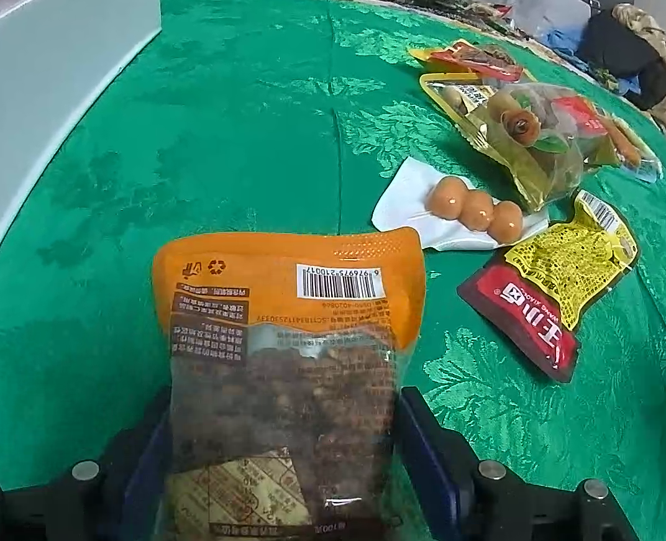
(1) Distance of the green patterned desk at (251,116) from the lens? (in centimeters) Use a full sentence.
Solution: The z-distance from the camera to the green patterned desk at (251,116) is 22.2 cm.
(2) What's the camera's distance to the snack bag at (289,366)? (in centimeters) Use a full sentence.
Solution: The snack bag at (289,366) appears at a camera distance of 10.1 cm.
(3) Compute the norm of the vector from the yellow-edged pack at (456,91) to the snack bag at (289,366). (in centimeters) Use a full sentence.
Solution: The distance separating the yellow-edged pack at (456,91) and the snack bag at (289,366) is roughly 25.5 cm.
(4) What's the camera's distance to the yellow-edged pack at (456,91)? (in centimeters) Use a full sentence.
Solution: In this image, the depth of the yellow-edged pack at (456,91) is roughly 26.3 cm.
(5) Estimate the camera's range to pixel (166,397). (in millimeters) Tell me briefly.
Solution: The range from the camera to pixel (166,397) is 94 mm.
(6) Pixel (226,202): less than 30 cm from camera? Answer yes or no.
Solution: Yes
